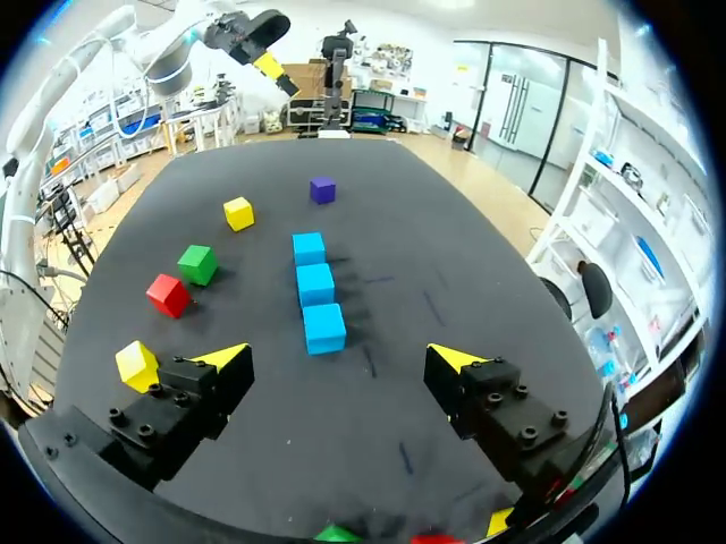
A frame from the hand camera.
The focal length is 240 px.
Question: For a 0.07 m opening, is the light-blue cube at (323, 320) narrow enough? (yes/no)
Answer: Yes

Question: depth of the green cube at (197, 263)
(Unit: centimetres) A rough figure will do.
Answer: 21 cm, roughly.

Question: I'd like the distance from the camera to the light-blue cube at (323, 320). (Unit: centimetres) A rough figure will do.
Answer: Depth: 18 cm.

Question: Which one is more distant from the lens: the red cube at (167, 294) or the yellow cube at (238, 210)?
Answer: The yellow cube, I'd say.

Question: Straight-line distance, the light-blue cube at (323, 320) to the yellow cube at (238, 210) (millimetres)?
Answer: Best guess: 191 mm.

